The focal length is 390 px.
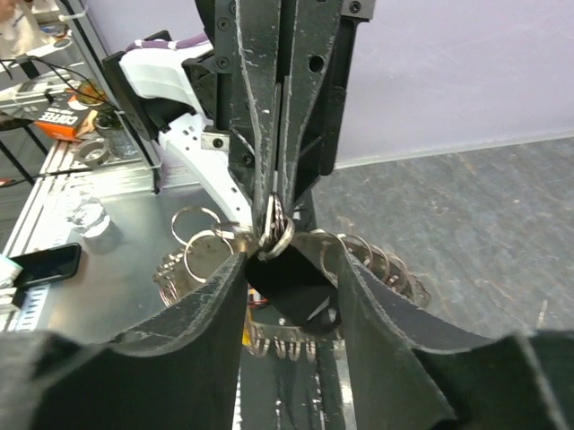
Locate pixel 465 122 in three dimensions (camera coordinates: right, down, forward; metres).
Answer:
(0.386, -0.200, 0.818)

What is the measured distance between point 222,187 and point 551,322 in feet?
1.706

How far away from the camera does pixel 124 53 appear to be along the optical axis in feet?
1.553

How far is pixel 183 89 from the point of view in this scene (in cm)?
39.6

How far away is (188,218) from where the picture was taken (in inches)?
30.42

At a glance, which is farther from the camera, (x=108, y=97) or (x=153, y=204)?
(x=153, y=204)

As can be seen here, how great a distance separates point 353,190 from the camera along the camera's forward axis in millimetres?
770

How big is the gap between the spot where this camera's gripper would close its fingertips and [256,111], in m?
0.067

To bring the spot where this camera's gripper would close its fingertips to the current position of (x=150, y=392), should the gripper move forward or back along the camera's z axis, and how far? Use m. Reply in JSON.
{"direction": "back", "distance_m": 0.096}

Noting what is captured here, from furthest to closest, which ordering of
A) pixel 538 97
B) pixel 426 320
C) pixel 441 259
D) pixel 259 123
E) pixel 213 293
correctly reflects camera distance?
pixel 538 97 → pixel 441 259 → pixel 259 123 → pixel 213 293 → pixel 426 320

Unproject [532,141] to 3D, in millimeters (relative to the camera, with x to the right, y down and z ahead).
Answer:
(518, -156, 795)

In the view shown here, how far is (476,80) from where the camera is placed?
742 millimetres

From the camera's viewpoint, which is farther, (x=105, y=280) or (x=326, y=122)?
(x=105, y=280)

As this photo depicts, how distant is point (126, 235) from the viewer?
764 mm

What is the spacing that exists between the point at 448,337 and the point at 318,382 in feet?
1.725

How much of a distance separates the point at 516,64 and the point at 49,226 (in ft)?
3.221

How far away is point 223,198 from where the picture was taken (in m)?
0.543

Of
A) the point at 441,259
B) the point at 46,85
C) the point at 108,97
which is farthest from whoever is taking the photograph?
the point at 46,85

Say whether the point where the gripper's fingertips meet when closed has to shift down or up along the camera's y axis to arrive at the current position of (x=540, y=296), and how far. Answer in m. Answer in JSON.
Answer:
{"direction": "down", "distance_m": 0.108}

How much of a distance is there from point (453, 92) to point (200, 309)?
802 millimetres

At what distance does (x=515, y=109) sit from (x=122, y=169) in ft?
2.865

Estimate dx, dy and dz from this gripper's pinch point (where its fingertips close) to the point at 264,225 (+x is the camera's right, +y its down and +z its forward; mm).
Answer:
(-11, -14, 4)

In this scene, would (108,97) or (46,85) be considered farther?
(46,85)

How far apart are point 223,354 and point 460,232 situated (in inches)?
26.18

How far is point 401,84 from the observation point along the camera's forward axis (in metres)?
0.742

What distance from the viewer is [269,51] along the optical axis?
0.173 metres

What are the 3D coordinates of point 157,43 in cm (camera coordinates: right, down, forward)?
(-14.5, -19.2, 43.5)
